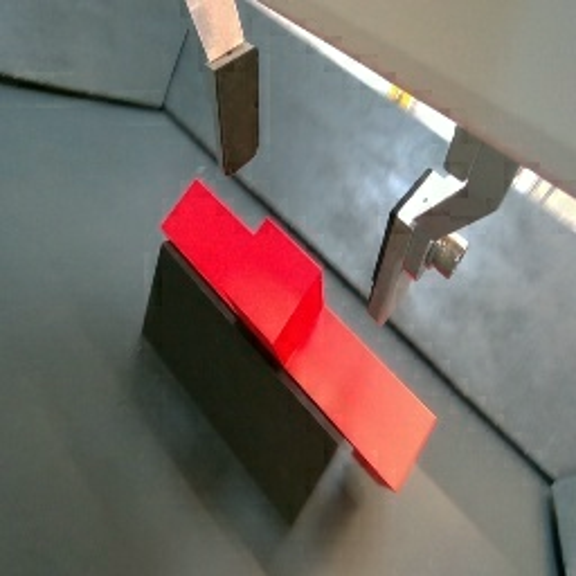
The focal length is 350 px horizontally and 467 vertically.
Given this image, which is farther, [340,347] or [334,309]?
[334,309]

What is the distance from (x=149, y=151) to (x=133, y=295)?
0.671 ft

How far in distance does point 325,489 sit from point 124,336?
0.434ft

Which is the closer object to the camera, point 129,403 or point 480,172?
point 480,172

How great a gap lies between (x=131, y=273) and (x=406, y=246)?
19.7 cm

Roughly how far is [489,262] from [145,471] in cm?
36.9

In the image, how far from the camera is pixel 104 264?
236 mm

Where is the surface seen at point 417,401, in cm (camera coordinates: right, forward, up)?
(6.0, 15.4, -3.7)

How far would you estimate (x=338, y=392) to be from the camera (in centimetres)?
15.9

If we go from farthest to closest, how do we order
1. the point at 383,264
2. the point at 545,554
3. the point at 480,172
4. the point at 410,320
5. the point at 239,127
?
1. the point at 410,320
2. the point at 545,554
3. the point at 239,127
4. the point at 383,264
5. the point at 480,172

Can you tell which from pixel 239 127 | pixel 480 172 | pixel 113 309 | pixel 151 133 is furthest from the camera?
pixel 151 133

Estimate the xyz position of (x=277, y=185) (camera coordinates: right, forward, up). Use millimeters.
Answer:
(-4, 438, 98)

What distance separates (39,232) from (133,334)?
8.7cm

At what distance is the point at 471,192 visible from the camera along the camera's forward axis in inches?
3.47

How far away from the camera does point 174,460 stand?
0.168 meters

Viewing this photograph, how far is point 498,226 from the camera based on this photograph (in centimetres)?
38.7

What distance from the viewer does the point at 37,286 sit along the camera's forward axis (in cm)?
19.8

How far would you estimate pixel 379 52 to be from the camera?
6.7 centimetres

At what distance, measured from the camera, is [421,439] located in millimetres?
150

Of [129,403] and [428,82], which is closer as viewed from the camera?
[428,82]

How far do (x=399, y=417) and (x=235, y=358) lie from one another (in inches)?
3.11

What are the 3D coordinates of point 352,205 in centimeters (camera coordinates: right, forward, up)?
(8.4, 41.6, 7.5)

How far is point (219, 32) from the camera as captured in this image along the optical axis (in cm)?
13.3
